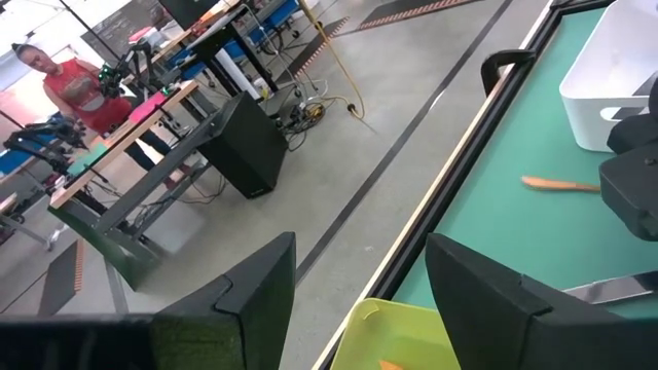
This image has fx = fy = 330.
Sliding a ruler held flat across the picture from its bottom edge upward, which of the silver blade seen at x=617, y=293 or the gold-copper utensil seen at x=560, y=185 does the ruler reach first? the silver blade
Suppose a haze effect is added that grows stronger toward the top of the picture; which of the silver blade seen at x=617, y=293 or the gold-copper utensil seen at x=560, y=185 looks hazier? the gold-copper utensil
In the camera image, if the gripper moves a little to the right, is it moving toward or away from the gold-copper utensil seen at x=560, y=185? toward
